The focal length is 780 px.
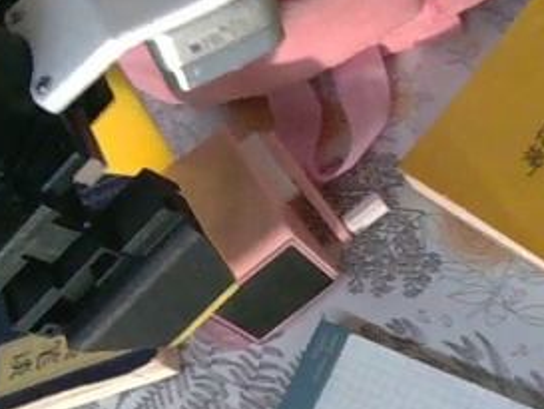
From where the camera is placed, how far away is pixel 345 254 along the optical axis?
0.357 m

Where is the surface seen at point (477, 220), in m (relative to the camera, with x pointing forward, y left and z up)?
(0.314, -0.084, -0.007)

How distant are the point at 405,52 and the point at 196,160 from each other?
0.414 feet

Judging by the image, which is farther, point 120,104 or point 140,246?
point 120,104

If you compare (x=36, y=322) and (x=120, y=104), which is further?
(x=120, y=104)

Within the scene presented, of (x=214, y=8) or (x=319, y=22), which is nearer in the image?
(x=214, y=8)

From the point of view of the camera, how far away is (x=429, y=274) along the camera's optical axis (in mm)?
333

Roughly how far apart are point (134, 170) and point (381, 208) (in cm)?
11.1

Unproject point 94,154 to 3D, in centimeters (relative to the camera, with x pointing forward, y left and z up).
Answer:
(23.7, 5.2, 1.4)

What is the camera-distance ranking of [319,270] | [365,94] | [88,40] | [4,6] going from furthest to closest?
[365,94]
[319,270]
[4,6]
[88,40]

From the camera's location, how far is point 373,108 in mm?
370

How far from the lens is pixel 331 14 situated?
1.122 ft

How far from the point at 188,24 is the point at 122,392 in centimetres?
21.3

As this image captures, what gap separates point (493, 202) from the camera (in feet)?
1.023

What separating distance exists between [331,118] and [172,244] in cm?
16.8

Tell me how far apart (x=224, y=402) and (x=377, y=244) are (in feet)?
0.332

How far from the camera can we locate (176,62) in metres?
0.251

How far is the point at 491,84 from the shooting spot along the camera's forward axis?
337 mm

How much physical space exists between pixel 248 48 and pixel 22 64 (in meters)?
0.069

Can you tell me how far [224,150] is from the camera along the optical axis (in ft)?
1.079

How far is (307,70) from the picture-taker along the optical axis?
363 millimetres

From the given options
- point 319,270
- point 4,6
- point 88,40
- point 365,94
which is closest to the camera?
point 88,40

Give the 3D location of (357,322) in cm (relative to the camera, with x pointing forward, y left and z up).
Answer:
(34.1, -3.8, -5.2)
